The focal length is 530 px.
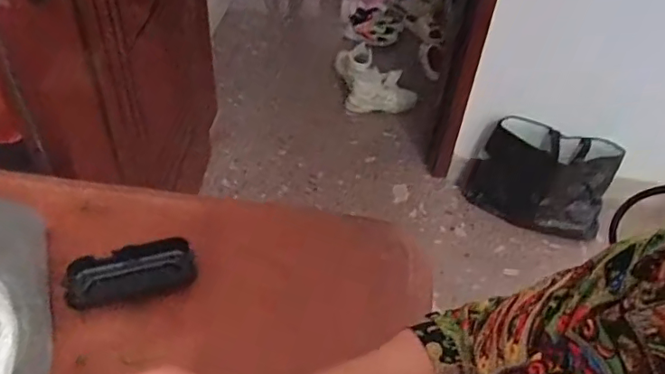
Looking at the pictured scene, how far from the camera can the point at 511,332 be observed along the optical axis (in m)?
0.322

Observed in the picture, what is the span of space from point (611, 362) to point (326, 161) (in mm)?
1531

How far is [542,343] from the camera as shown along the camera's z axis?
0.287 meters

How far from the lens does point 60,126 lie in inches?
35.11

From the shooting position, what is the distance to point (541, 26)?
3.595 feet

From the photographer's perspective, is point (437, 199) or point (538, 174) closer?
point (538, 174)

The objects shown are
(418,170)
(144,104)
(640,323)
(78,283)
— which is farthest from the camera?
(418,170)

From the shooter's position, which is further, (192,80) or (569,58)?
(192,80)

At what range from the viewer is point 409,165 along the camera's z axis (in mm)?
1719

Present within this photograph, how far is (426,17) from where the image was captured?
206.7 cm

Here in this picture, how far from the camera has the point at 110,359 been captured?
45.0 cm

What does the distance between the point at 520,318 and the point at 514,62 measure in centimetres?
103.2

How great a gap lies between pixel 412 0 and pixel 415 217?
3.201ft

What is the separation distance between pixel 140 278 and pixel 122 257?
0.028 m

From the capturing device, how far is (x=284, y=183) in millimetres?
1681

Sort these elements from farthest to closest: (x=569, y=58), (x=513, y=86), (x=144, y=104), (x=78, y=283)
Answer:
(x=144, y=104) > (x=513, y=86) > (x=569, y=58) > (x=78, y=283)

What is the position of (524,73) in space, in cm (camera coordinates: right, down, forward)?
(46.4, -27.4, 129.4)

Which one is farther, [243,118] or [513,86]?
[243,118]

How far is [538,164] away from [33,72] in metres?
1.184

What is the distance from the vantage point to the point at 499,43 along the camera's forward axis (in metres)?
1.164

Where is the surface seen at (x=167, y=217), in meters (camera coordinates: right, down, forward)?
(-0.169, 0.031, 0.548)

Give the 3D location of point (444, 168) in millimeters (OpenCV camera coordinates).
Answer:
(346, -57, 1644)

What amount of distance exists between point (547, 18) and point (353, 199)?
75.9 cm
